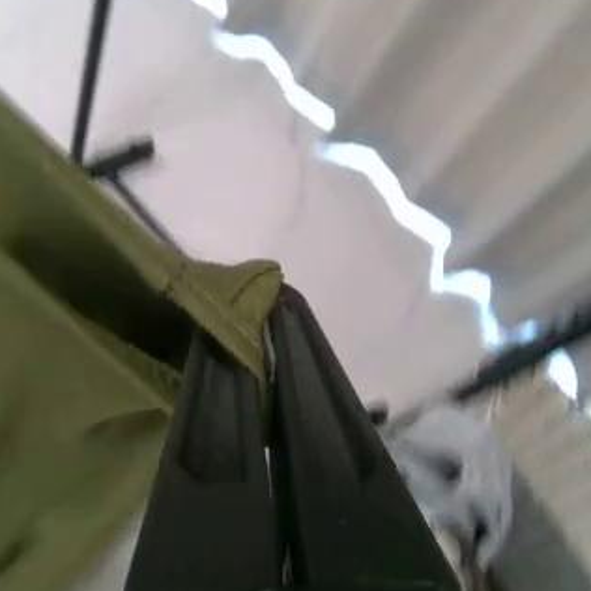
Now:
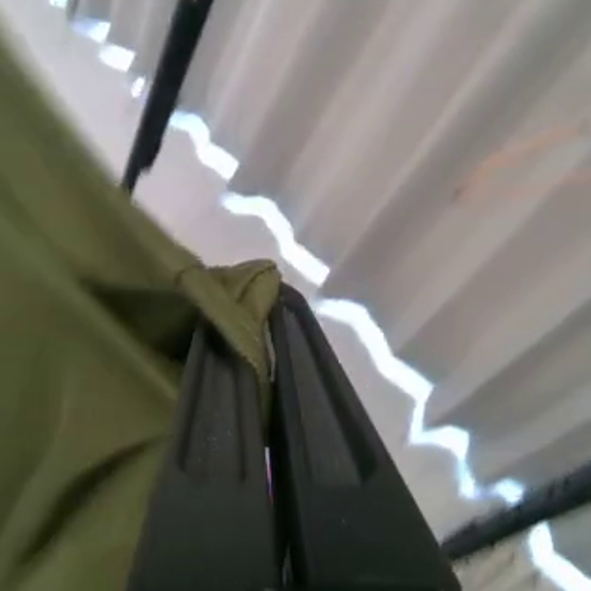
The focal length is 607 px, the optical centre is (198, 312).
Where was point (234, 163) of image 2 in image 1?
[224, 0]
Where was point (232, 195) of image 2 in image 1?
[225, 33]
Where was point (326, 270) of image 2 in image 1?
[333, 112]
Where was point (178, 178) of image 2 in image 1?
[164, 21]
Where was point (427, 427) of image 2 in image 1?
[448, 274]
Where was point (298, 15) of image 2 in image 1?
out of view
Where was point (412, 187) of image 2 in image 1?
[430, 0]
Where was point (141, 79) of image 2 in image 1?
out of view
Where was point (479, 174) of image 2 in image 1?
out of view
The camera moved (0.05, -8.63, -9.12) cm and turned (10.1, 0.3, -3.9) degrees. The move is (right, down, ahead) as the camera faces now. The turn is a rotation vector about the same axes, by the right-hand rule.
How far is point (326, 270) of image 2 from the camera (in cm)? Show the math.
Match in image 1: (333, 112)
Lens distortion: small
Without the rotation = (333, 112) rotated by (-10.1, -0.3, 3.9) degrees = (334, 234)
Parallax in y = 234 - 270 = -36 px
Pixels from centre = 234 - 312 = -78 px
Depth = (focal length · move down - pixels from centre · move ahead) / parallax = (607 · (-8.63) - (-78) · (-9.12)) / (-36) = (-5238.41 - 711.36) / (-36) = -5949.77 / (-36) = 165.3 cm
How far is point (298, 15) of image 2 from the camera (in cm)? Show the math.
Match in image 1: out of view, so can't triangulate
Depth ≈ 147.1 cm
